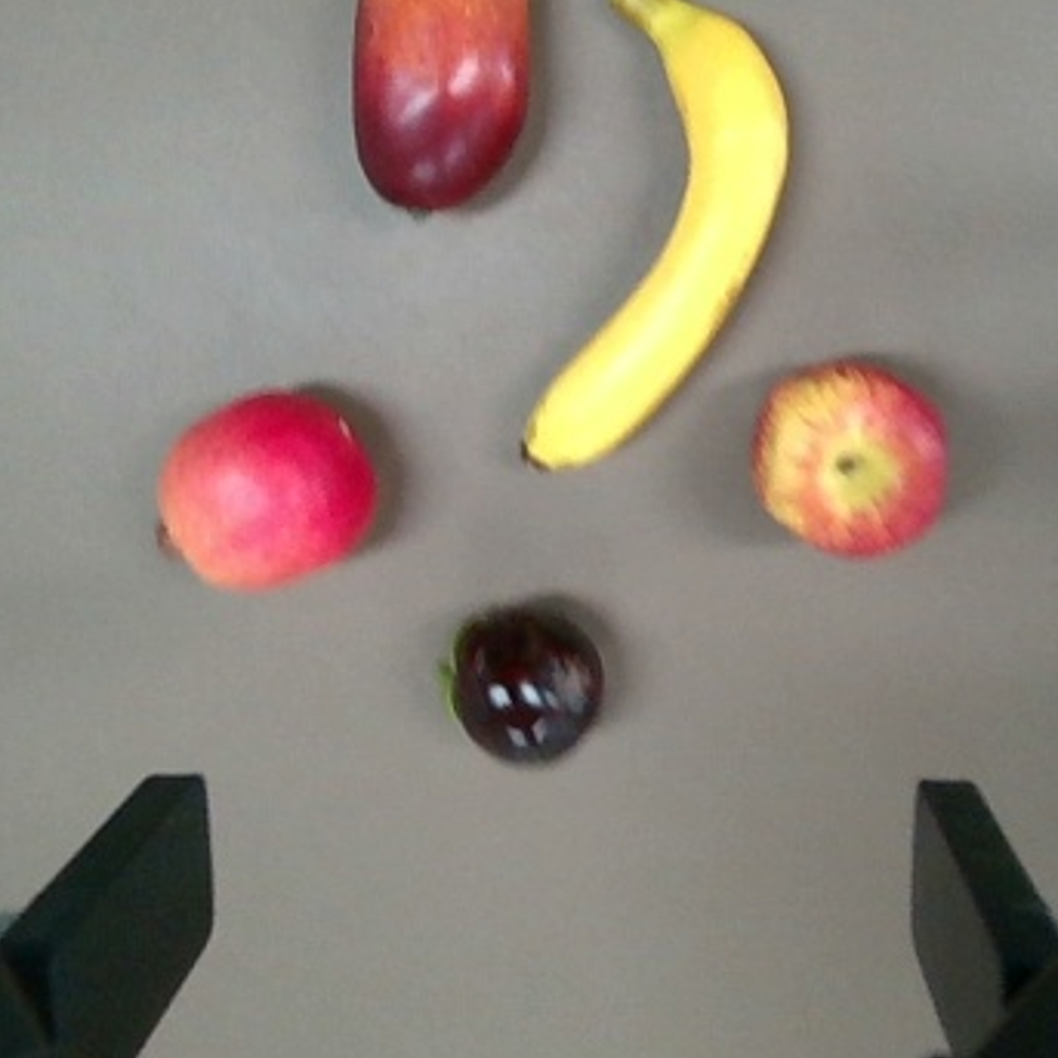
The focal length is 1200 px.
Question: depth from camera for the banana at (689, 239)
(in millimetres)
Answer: roughly 440 millimetres

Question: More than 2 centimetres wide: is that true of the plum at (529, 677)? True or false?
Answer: true

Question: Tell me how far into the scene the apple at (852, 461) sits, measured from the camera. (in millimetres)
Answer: roughly 414 millimetres

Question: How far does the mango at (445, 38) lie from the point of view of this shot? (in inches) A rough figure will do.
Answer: roughly 17 inches

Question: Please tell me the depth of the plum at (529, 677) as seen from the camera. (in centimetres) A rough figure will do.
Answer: roughly 45 centimetres

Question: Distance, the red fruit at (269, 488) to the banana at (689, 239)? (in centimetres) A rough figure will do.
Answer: roughly 18 centimetres

